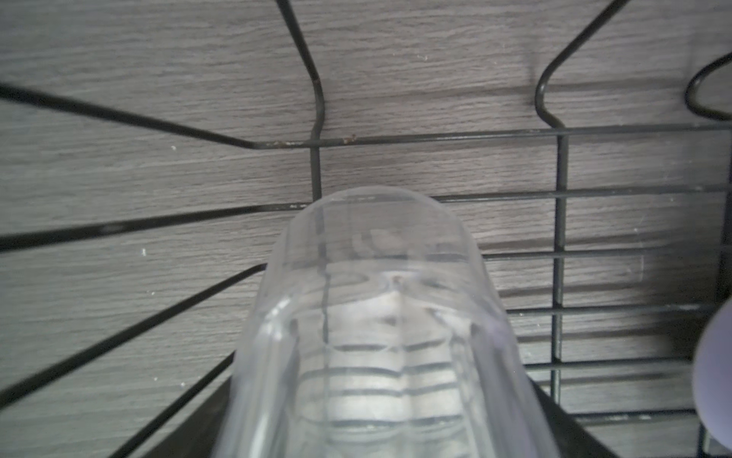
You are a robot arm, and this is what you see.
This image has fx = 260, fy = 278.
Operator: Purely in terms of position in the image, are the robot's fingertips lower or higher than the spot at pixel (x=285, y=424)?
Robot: higher
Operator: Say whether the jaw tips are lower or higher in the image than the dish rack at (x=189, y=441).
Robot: higher
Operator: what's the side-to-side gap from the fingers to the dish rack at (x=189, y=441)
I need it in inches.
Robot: 1.7 in to the left
